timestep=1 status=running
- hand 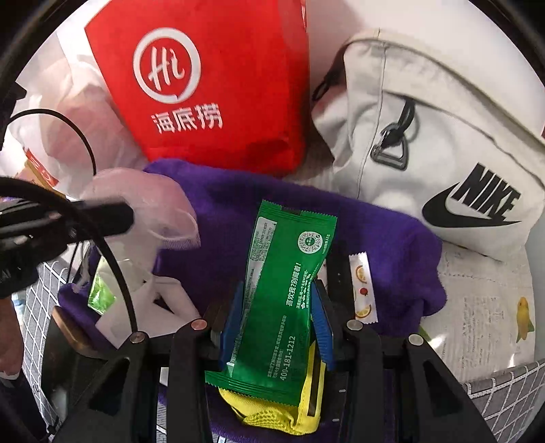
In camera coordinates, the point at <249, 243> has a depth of 196 millimeters.
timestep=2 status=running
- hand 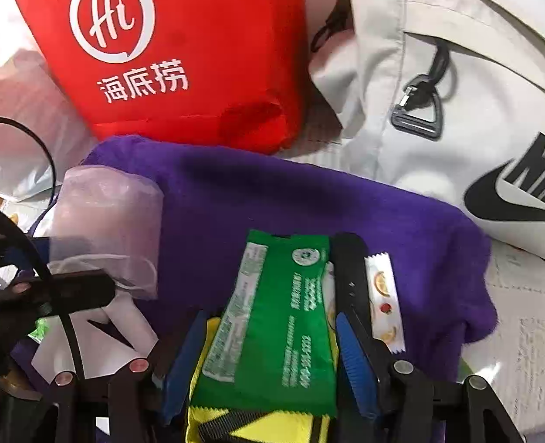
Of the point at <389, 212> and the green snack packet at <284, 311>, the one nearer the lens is the green snack packet at <284, 311>.
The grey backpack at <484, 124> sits 112 millimeters from the camera.
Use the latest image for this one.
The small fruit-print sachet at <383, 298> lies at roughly 148 millimeters from the camera.
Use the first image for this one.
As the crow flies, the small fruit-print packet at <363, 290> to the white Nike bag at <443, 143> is 141 millimeters.
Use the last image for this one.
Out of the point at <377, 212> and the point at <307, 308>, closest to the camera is the point at <307, 308>.
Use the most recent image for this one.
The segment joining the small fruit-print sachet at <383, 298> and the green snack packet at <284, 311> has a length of 67 millimeters.
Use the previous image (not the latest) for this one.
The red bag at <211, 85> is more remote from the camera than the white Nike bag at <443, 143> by 27 millimeters.
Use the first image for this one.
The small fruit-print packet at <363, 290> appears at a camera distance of 160 millimeters.
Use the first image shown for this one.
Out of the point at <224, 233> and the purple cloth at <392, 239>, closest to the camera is the purple cloth at <392, 239>.
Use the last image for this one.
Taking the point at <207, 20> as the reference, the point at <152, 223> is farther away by 63 millimeters.
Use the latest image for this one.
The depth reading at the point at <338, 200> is 172 millimeters.
